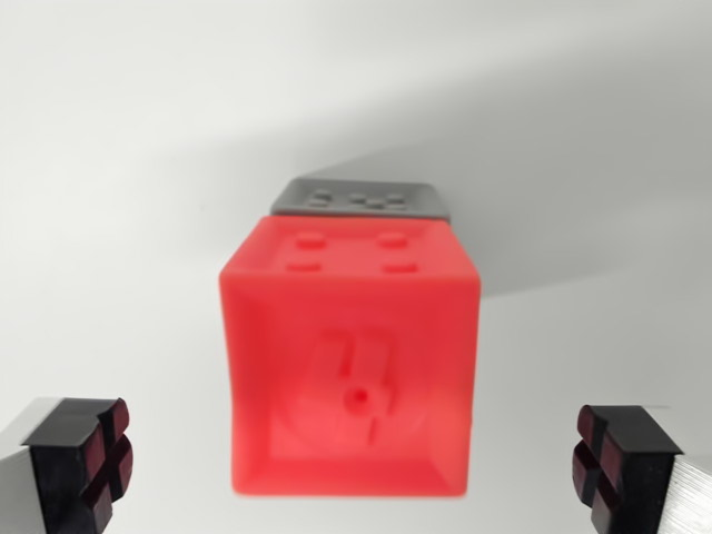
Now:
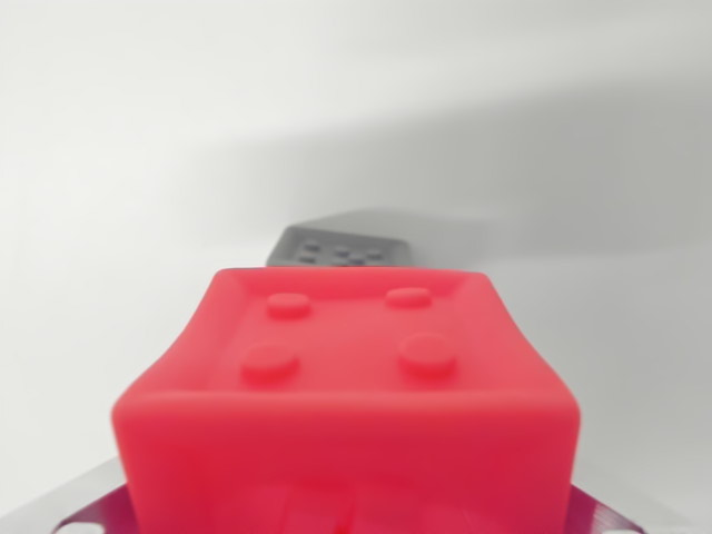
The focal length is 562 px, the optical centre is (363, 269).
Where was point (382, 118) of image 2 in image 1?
[391, 40]
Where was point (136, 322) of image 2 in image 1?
[133, 303]
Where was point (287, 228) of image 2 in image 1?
[293, 180]
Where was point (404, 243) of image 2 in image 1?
[429, 186]
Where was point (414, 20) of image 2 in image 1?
out of view
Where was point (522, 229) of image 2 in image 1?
[563, 159]
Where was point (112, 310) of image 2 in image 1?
[105, 292]
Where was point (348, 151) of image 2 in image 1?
[356, 84]
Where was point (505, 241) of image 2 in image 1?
[545, 175]
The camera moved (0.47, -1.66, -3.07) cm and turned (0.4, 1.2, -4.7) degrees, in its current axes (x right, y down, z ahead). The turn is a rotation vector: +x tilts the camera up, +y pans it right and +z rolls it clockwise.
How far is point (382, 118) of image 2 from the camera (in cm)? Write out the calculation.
Match in image 1: (391, 40)
Lens distortion: small
With the camera's turn undone = (391, 40) rotated by (-0.4, -1.2, 4.7) degrees = (398, 47)
Disparity in y = 47 - 118 = -71 px
Pixels from centre = 47 - 269 = -222 px
Depth = (focal length * move down - pixels from centre * move ahead) / disparity = (562 * (-1.66) - (-222) * (-3.07)) / (-71) = (-932.92 - 681.54) / (-71) = -1614.46 / (-71) = 22.7 cm
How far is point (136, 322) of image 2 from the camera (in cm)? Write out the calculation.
Match in image 1: (133, 303)
Lens distortion: small
With the camera's turn undone = (133, 303) rotated by (-0.4, -1.2, 4.7) degrees = (117, 288)
Disparity in y = 288 - 322 = -34 px
Pixels from centre = 288 - 269 = 19 px
Depth = (focal length * move down - pixels from centre * move ahead) / disparity = (562 * (-1.66) - 19 * (-3.07)) / (-34) = (-932.92 - (-58.33)) / (-34) = -874.59 / (-34) = 25.7 cm
